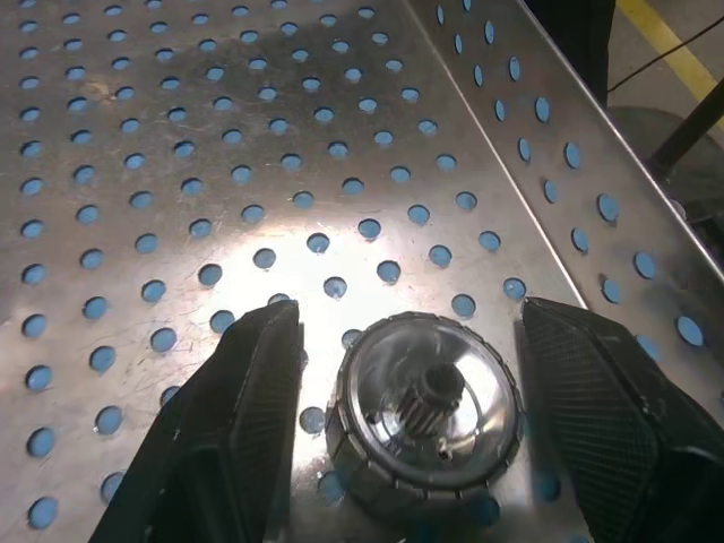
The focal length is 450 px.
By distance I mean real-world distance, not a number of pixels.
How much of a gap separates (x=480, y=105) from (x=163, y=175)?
9.6cm

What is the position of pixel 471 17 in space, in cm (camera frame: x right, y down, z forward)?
(3.2, -7.7, 13.1)

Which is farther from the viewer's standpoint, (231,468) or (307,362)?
(307,362)

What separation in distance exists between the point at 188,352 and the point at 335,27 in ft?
0.401

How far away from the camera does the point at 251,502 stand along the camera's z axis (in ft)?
0.236

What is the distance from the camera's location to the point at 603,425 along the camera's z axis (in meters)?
0.074

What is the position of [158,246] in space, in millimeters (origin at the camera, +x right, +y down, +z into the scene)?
(-53, -8, 115)

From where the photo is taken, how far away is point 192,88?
0.140 metres

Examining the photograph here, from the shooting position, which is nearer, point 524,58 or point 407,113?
point 524,58

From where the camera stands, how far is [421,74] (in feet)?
0.483

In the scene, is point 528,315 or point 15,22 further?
point 15,22

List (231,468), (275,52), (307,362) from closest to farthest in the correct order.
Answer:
(231,468)
(307,362)
(275,52)

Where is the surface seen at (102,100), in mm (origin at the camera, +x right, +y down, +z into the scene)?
(-81, -55, 137)

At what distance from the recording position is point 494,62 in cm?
12.5

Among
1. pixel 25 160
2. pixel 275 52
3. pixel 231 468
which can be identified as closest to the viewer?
pixel 231 468

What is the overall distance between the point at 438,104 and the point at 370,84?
0.076 feet

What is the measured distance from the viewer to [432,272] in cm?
11.5

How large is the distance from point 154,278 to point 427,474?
7.9 centimetres

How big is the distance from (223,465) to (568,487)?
7.4 centimetres

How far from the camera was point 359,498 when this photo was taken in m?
0.089

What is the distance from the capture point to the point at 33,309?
107mm

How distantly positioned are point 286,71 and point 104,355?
102 millimetres

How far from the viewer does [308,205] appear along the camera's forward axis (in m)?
0.122
